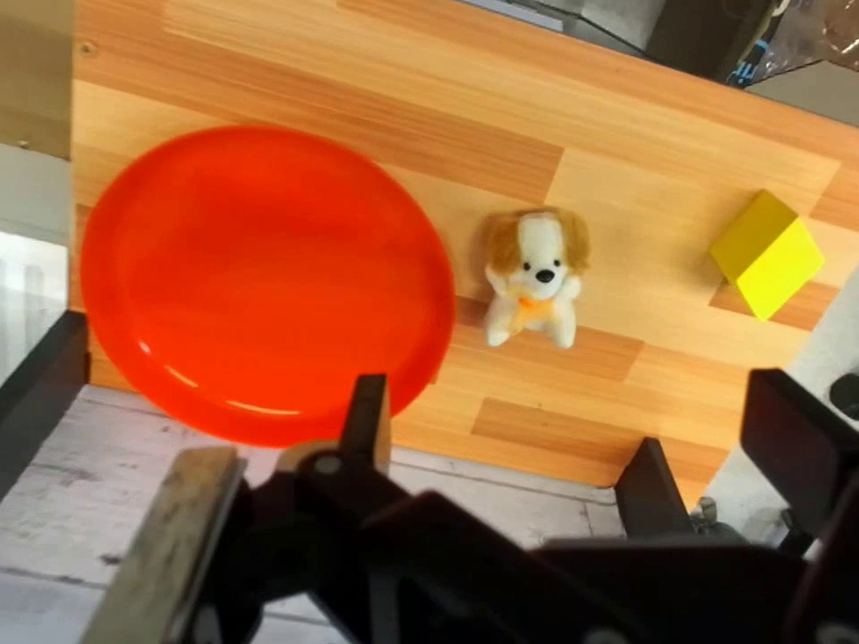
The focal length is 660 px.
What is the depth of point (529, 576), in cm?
8.2
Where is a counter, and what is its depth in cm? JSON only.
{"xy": [647, 214], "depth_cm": 32.8}
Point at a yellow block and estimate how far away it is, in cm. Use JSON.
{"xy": [768, 255], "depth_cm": 29.6}
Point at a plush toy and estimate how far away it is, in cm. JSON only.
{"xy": [539, 283], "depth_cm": 32.2}
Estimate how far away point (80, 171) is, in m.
0.31
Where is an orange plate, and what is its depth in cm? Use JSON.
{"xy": [270, 278], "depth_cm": 33.9}
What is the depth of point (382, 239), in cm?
32.9
